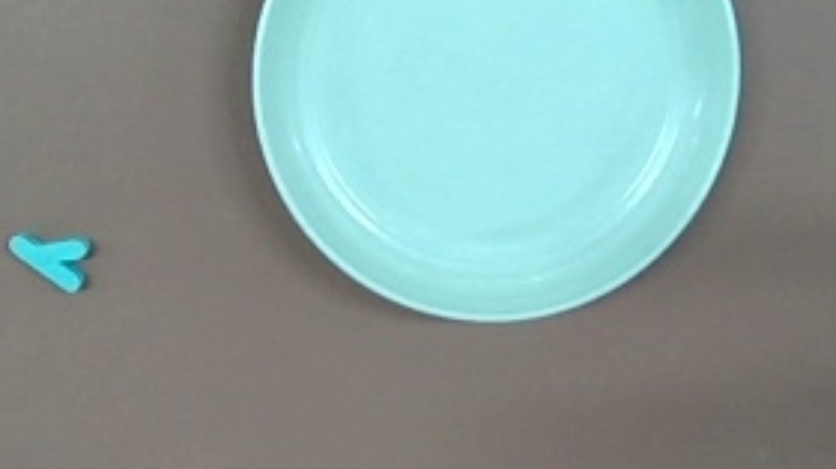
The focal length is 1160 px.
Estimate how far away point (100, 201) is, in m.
0.50
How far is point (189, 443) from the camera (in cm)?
53.3
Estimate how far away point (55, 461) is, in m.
0.53
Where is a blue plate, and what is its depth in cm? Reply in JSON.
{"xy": [497, 43], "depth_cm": 48.5}
